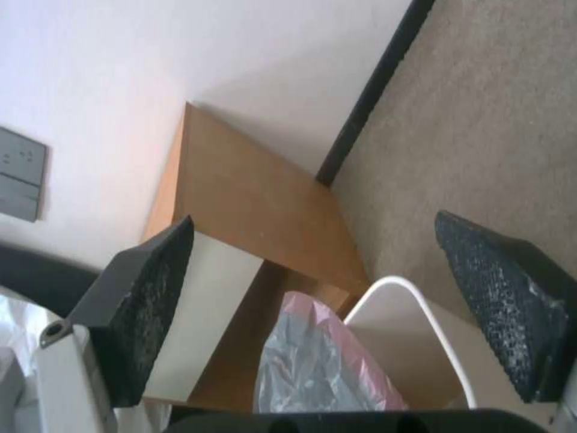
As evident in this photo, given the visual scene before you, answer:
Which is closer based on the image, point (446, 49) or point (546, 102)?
point (546, 102)

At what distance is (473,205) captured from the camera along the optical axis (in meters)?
0.519

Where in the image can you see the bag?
(318, 366)

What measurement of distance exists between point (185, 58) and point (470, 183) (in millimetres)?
614

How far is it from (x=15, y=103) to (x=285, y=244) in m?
0.612

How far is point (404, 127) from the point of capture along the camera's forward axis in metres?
0.694

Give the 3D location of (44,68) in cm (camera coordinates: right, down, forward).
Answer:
(-50.3, -22.6, 59.3)

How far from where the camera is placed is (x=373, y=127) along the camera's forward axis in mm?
781

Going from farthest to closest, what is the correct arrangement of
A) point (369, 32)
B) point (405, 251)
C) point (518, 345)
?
point (369, 32) → point (405, 251) → point (518, 345)

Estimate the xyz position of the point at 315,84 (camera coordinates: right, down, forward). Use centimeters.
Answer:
(6.7, -25.0, 74.1)

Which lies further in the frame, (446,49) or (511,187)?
(446,49)

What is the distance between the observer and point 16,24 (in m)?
0.551

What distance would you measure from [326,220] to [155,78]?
0.466 metres

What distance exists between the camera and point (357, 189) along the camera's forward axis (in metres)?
0.779

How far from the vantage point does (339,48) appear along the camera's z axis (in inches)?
28.07

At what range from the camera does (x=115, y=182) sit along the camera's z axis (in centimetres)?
73.7

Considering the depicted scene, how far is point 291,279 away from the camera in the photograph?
83.1 centimetres

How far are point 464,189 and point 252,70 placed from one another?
49.1cm
